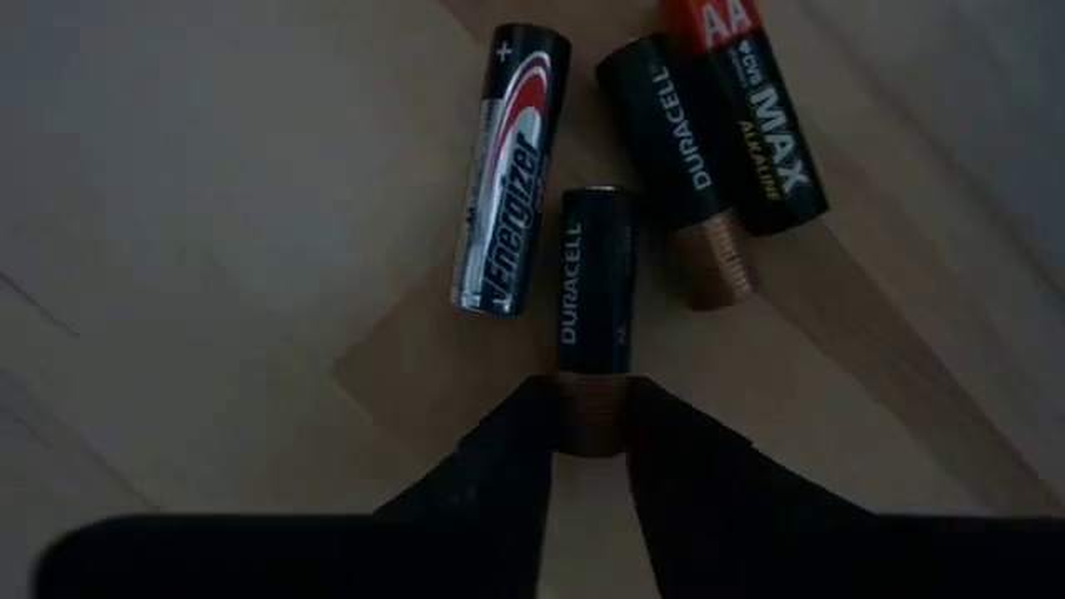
How wide does the black AA battery at [596, 207] measure? (in inches) Just the number.
0.5
How long do you think the black AA battery at [596, 207] is? (in inches) Just the number.
1.3
